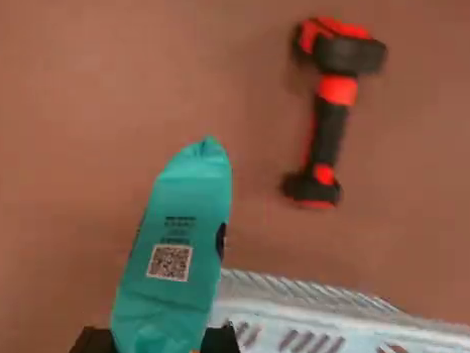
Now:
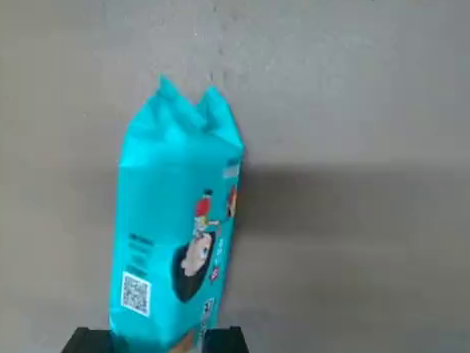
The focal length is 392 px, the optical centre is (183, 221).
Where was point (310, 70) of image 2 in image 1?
[79, 27]
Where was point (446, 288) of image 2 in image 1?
[125, 131]
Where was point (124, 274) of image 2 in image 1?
moved
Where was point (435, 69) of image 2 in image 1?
[125, 39]
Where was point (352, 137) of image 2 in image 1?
[93, 59]
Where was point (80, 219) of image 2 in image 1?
out of view
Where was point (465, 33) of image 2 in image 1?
[135, 28]
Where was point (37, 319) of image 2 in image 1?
out of view
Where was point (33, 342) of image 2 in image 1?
out of view
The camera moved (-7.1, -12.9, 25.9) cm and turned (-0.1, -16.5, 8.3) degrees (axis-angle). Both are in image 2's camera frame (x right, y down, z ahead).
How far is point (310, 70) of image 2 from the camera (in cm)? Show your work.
In image 1: (79, 27)
Lens distortion: small
Corrected for the turn = (79, 27) rotated by (0.1, 16.5, -8.3) degrees = (168, 43)
Parallax in x = 168 - 310 = -142 px
Pixels from centre = 168 - 183 = -15 px
Depth = (focal length * move right - pixels from centre * move ahead) / parallax = (392 * (-7.1) - (-15) * 25.9) / (-142) = (-2783.2 - (-388.5)) / (-142) = -2394.7 / (-142) = 16.9 cm
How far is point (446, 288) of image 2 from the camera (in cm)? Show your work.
In image 1: (125, 131)
Lens distortion: small
Corrected for the turn = (125, 131) rotated by (0.1, 16.5, -8.3) degrees = (226, 132)
Parallax in x = 226 - 446 = -220 px
Pixels from centre = 226 - 183 = 43 px
Depth = (focal length * move right - pixels from centre * move ahead) / parallax = (392 * (-7.1) - 43 * 25.9) / (-220) = (-2783.2 - 1113.7) / (-220) = -3896.9 / (-220) = 17.7 cm
